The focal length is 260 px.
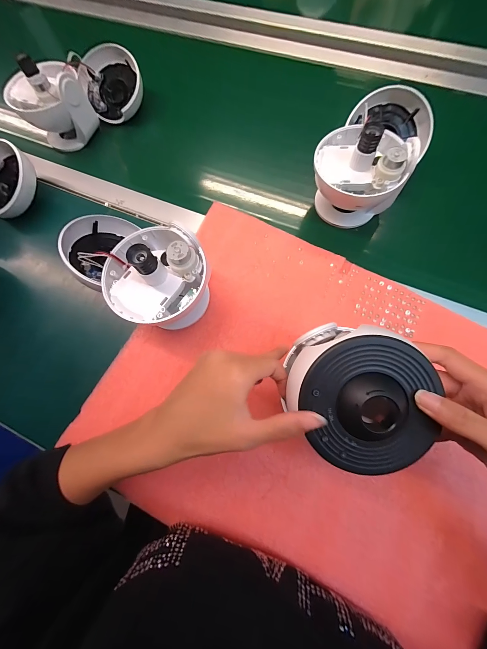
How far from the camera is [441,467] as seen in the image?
0.283 m

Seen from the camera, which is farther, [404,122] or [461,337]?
[404,122]

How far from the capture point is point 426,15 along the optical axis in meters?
1.044

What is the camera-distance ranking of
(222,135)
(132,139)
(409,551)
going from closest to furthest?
1. (409,551)
2. (132,139)
3. (222,135)

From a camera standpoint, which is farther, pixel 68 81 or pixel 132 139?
pixel 132 139

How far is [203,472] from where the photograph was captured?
29.7 centimetres

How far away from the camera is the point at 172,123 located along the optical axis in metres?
0.525

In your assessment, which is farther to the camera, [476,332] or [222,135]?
[222,135]

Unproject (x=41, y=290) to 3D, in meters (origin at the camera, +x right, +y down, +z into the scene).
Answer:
(-0.297, -0.051, 0.379)

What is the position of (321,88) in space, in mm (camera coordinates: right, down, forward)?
(160, -484, 529)

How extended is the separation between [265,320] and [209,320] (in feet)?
0.248

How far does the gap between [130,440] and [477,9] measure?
1792 millimetres

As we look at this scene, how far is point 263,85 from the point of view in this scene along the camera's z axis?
1.731 feet

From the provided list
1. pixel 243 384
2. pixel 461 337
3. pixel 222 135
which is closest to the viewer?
pixel 243 384

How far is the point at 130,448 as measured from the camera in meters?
0.205

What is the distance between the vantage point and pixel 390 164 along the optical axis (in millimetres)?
310

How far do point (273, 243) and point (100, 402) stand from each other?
1.043 feet

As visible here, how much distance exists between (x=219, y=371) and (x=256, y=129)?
602mm

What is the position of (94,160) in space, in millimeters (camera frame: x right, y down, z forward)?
(-285, -315, 494)

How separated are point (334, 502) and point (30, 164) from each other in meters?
0.633

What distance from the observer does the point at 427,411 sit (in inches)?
7.16

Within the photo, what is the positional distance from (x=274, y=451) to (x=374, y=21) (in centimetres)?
182.7

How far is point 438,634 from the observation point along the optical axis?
0.243 metres
